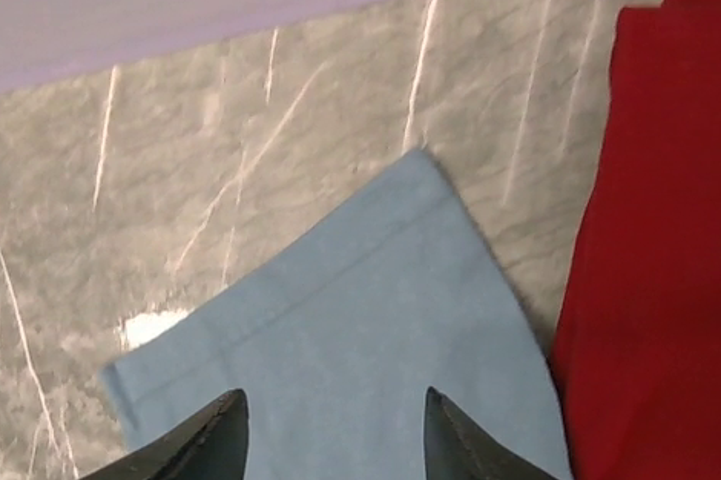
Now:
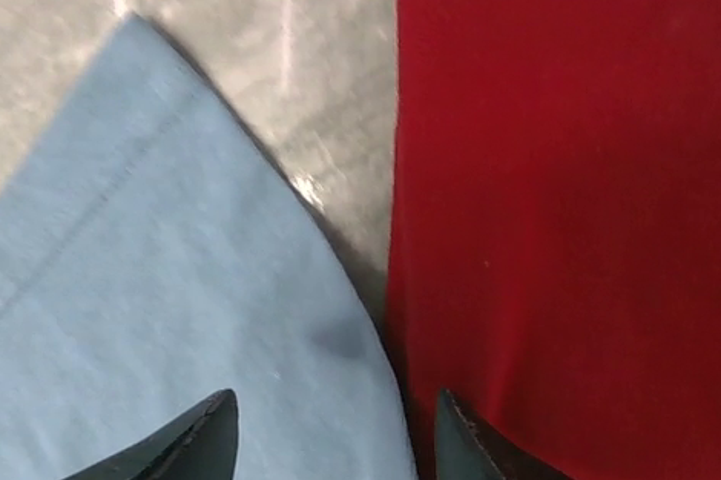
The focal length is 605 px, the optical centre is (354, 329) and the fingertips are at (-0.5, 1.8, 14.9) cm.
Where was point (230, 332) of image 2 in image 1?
[435, 355]
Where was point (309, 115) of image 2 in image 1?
[516, 222]
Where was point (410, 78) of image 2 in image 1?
[593, 207]
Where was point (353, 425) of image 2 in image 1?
[515, 434]
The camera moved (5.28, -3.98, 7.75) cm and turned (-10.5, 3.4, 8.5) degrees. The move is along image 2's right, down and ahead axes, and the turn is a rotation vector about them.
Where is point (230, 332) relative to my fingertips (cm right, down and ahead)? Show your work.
Same point in image 1: (435, 355)
Lens distortion: small
With the camera's turn undone = (435, 355) rotated by (10.5, -3.4, -8.5) degrees = (394, 234)
Parallax in x = 394 - 230 = 164 px
Pixels from centre = 394 - 354 = 40 px
Depth = (focal length * move right - pixels from centre * move ahead) / parallax = (605 * 5.28 - 40 * 7.75) / 164 = (3194.4 - 310) / 164 = 2884.4 / 164 = 17.6 cm
Right of the camera = (x - centre x) * depth / focal length = (230 - 354) * 17.6 / 605 = -3.6 cm
Down from the camera = (y - centre y) * depth / focal length = (332 - 329) * 17.6 / 605 = 0.1 cm
Offset = (right, down, depth) - fingertips = (-3.6, 0.1, 17.6) - (-0.5, 1.8, 14.9) = (-3.1, -1.7, 2.7) cm
Would closing now pinch that exact spot? no
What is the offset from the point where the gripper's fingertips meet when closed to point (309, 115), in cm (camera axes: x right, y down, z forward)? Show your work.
Same point in image 1: (516, 222)
Lens distortion: small
With the camera's turn undone = (516, 222) rotated by (10.5, -3.4, -8.5) degrees = (459, 84)
Parallax in x = 459 - 309 = 150 px
Pixels from centre = 459 - 354 = 105 px
Depth = (focal length * move right - pixels from centre * move ahead) / parallax = (605 * 5.28 - 105 * 7.75) / 150 = (3194.4 - 813.75) / 150 = 2380.65 / 150 = 15.9 cm
Right of the camera = (x - centre x) * depth / focal length = (309 - 354) * 15.9 / 605 = -1.2 cm
Down from the camera = (y - centre y) * depth / focal length = (115 - 329) * 15.9 / 605 = -5.6 cm
Offset = (right, down, depth) - fingertips = (-1.2, -5.6, 15.9) - (-0.5, 1.8, 14.9) = (-0.7, -7.4, 1.0) cm
Would closing now pinch that exact spot? no
